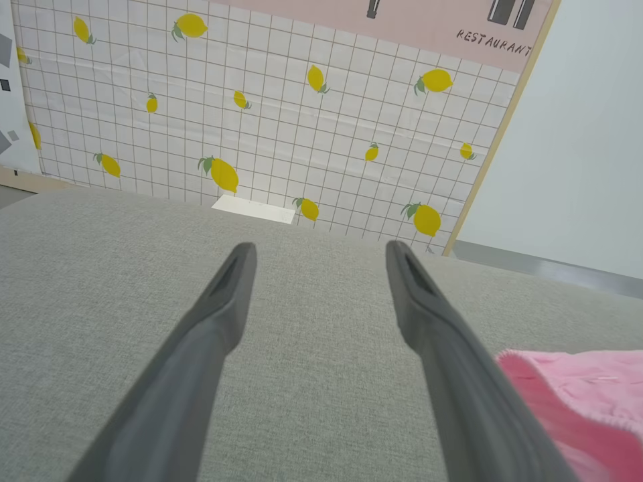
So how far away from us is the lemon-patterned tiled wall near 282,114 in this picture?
804 mm
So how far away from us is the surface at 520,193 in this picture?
1023 mm
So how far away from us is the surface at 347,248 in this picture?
404 mm
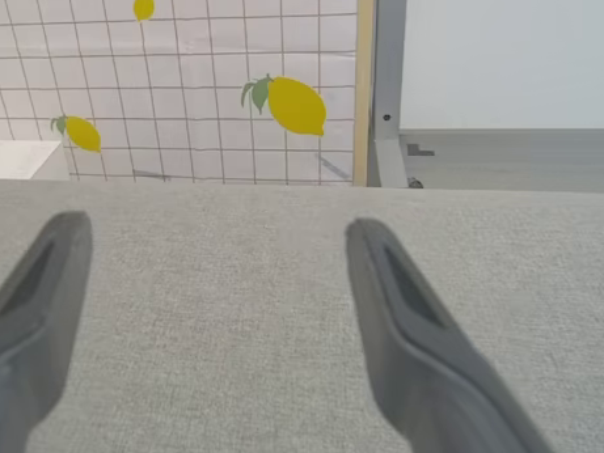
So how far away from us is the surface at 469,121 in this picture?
1062 mm
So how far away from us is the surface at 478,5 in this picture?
954 mm
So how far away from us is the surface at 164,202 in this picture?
421 mm
